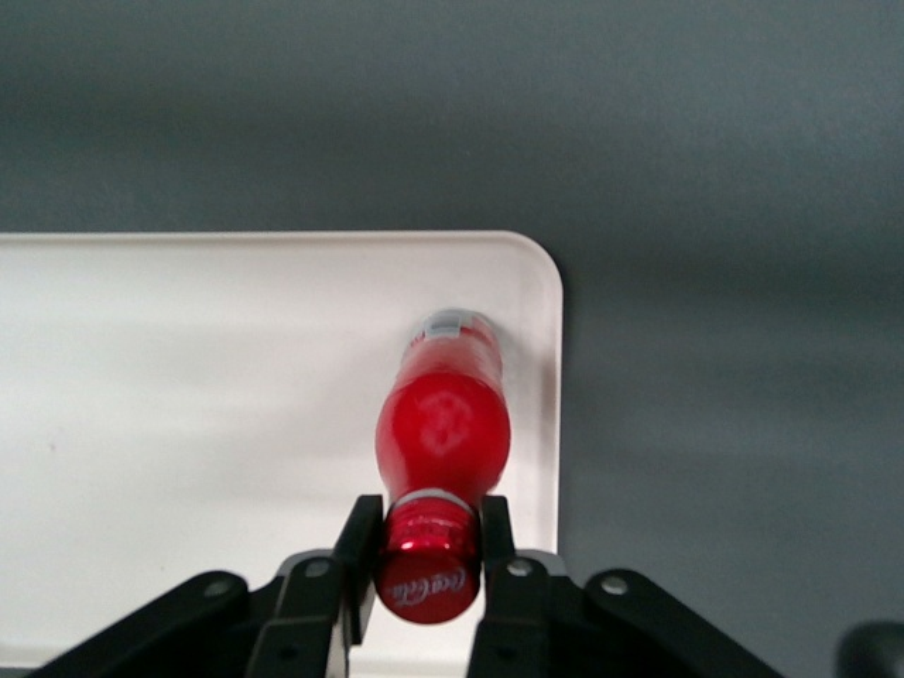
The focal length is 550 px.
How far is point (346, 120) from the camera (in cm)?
30.3
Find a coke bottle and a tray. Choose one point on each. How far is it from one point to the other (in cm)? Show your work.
Coke bottle: at (444, 434), depth ≈ 17.6 cm
Tray: at (195, 382), depth ≈ 32.3 cm
Gap across the image ≈ 15.2 cm
Depth gap = 32.3 − 17.6 = 14.7 cm
Straight-line distance = √(gap across the image² + depth gap²) = √(15.2² + 14.7²) = 21.1 cm
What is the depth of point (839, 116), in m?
0.292
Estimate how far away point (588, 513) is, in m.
0.322
